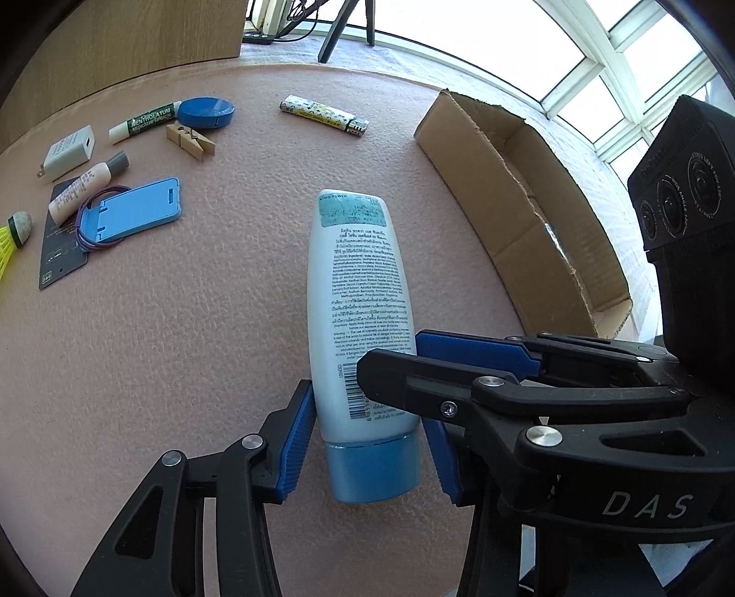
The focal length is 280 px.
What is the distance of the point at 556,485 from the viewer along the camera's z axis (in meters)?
0.044

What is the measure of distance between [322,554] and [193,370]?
13.3 cm

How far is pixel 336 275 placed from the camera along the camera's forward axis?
11.5 centimetres

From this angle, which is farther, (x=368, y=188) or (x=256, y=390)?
(x=368, y=188)

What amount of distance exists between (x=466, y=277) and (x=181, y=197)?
23.7 centimetres

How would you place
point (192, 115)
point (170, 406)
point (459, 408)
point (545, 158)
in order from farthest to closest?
point (545, 158)
point (192, 115)
point (170, 406)
point (459, 408)

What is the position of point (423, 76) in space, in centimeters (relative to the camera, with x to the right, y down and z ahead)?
(10.3, -45.5, 39.5)

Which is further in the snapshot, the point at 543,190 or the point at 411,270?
the point at 543,190

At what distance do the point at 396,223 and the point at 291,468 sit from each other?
0.639ft

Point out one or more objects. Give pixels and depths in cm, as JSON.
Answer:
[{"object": "patterned lighter", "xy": [324, 116], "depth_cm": 22.8}, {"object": "pink table mat", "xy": [184, 345], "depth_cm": 13.7}, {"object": "white lotion tube", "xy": [359, 294], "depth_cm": 11.4}]

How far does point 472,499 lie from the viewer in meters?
0.062

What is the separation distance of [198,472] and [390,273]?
10.6 cm

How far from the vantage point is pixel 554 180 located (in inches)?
10.80

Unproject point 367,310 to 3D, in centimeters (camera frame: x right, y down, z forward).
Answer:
(-0.1, -0.1, 11.3)

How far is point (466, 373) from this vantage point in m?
0.080

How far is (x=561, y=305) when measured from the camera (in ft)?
0.659

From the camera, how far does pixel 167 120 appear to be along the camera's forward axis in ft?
0.572

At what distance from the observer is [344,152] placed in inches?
9.06
